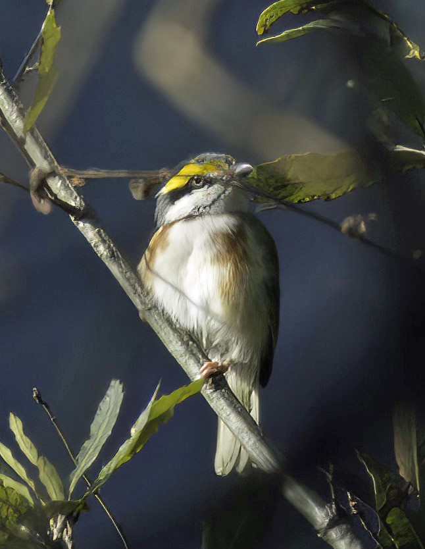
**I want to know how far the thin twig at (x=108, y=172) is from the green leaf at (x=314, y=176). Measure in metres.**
It comes to 0.070 metres.

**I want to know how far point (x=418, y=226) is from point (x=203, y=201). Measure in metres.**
It comes to 0.178 metres.

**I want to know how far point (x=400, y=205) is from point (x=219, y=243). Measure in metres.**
It comes to 0.159 metres.

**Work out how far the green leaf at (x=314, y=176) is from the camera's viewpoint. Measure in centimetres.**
Maybe 36.4 centimetres.

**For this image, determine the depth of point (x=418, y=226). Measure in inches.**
15.5 inches.

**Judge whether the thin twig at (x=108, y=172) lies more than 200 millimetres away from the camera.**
yes

